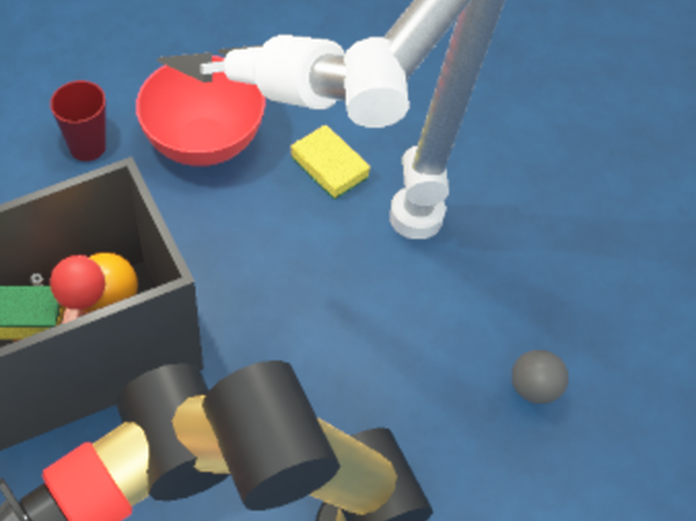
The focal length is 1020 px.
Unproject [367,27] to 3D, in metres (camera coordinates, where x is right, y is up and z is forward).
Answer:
(0.030, 0.377, 1.685)

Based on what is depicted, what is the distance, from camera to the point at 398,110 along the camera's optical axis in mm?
949

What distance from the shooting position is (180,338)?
123.5 centimetres

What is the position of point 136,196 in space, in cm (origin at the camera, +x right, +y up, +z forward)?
(-26.0, 7.9, 124.6)

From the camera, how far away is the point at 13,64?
160.0 cm

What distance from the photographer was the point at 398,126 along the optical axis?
5.168 ft

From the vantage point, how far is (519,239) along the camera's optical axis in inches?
58.15

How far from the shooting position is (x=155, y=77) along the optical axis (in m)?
1.50

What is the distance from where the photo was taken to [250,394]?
0.82 m

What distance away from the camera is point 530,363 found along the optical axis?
130.2 centimetres

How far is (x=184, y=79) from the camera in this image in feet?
5.05

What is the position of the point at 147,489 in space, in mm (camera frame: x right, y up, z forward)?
(-175, -201, 882)
